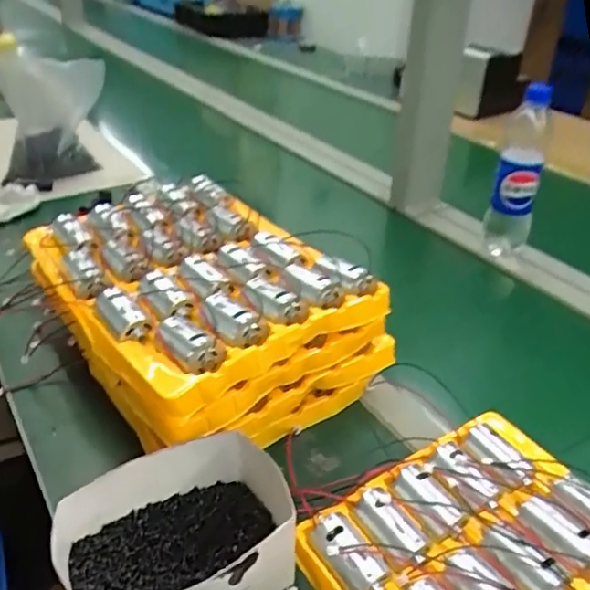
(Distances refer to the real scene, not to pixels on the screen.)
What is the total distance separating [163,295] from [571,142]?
1.056m

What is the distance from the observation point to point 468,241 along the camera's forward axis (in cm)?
90.5

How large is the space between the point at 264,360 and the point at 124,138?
133.8 centimetres

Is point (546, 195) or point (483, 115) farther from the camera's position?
point (483, 115)

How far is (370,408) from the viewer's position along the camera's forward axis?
0.618 metres

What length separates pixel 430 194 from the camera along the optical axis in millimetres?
1012

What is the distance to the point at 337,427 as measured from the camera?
1.932 ft

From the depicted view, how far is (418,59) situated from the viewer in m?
0.891

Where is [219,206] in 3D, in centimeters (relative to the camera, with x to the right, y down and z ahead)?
(-8.8, -10.3, 68.8)

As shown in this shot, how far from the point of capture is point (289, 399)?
0.525 m

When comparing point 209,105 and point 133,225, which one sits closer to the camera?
point 133,225

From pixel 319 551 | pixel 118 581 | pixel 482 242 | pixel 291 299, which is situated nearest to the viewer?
pixel 118 581

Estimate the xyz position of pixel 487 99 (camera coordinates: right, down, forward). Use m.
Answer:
(0.467, -0.476, 1.435)

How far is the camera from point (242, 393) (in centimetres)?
47.4

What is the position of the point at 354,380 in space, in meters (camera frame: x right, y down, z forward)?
(0.059, 0.084, 0.578)

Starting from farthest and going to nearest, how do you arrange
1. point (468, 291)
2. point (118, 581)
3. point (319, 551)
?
point (468, 291) → point (319, 551) → point (118, 581)

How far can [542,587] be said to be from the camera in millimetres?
407

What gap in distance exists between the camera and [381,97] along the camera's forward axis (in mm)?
1769

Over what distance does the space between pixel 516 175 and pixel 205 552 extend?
0.628 m

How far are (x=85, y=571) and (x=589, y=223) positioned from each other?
3.142ft

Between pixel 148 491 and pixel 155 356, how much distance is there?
0.349 ft

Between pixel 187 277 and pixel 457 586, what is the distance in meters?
0.337

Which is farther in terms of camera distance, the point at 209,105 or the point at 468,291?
the point at 209,105
